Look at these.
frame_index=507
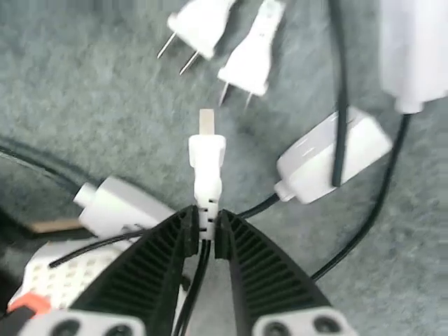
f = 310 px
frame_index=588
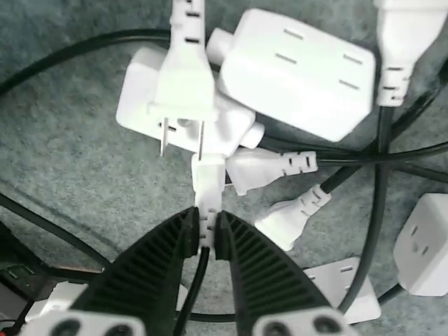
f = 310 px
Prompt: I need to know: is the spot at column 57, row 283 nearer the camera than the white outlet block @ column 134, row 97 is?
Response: No.

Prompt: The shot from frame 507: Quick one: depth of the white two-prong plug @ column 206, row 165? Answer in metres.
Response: 0.126 m.

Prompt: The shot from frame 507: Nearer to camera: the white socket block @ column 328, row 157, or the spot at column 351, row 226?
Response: The white socket block @ column 328, row 157.

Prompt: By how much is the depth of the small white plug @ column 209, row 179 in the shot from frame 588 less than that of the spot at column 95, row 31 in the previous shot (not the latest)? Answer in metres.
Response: 0.022 m.

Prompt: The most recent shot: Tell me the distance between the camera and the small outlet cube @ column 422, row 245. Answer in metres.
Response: 0.148 m.

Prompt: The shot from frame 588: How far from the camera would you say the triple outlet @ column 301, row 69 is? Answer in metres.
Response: 0.102 m.

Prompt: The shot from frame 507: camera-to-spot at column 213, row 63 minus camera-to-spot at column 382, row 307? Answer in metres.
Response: -0.065 m.

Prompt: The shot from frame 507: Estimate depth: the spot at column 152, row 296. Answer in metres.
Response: 0.087 m.

